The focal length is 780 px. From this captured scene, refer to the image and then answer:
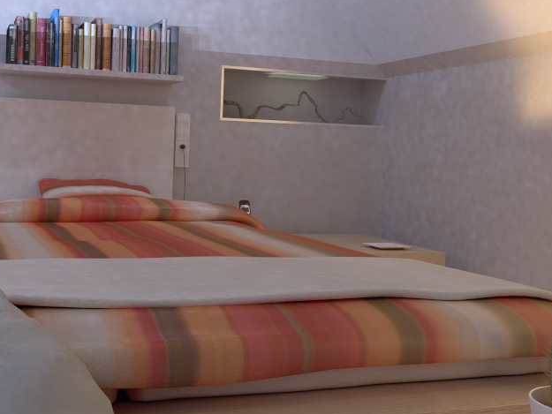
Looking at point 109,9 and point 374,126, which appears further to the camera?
point 374,126

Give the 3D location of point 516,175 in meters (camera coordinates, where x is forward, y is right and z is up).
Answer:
(3.61, 1.08, 0.15)

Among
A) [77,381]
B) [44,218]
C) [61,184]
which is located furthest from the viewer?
[61,184]

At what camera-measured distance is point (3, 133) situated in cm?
371

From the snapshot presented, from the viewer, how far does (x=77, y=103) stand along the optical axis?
3.84 meters

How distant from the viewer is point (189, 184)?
13.8 feet

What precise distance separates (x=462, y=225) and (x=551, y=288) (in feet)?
2.16

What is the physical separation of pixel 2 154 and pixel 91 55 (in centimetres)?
65

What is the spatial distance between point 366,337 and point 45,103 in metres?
2.89

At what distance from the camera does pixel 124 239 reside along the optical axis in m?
2.23

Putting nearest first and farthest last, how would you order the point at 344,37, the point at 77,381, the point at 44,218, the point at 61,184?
the point at 77,381
the point at 44,218
the point at 61,184
the point at 344,37

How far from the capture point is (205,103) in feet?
13.8

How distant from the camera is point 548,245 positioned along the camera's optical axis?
342cm

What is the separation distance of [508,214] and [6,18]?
2.58 meters

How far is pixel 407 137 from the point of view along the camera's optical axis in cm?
443

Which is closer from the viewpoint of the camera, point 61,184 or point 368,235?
point 61,184

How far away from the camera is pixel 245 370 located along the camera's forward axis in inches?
47.4

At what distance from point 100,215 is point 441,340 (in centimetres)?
183

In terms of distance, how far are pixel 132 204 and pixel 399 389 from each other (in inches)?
72.6

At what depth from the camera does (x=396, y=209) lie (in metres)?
4.53

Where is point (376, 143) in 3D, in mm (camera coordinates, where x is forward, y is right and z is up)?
(4639, 589, 375)

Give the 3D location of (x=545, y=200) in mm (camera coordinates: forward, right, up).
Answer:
(3437, 1151, 28)
